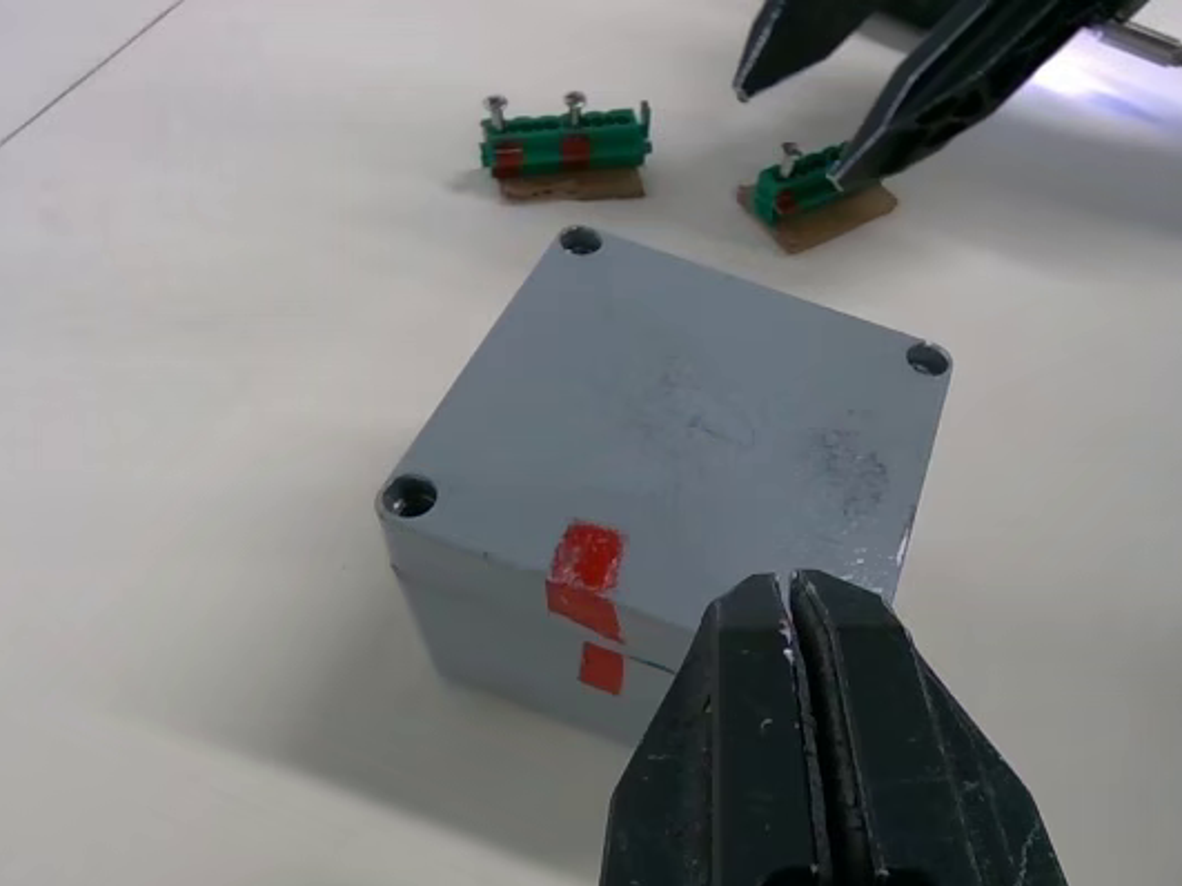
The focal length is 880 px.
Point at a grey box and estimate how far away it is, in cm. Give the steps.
Pixel: (664, 428)
Edge pixels: (428, 424), (896, 582)
Size in pixels = √((896 - 428)² + (582 - 424)²) = 494 px
Actual size ≈ 7.4 cm
Distance = focal length × actual size / size in pixels = 880 × 7.4 / 494 = 13.2 cm
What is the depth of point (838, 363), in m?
0.152
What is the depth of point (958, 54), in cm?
20.1
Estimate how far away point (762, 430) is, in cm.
14.1
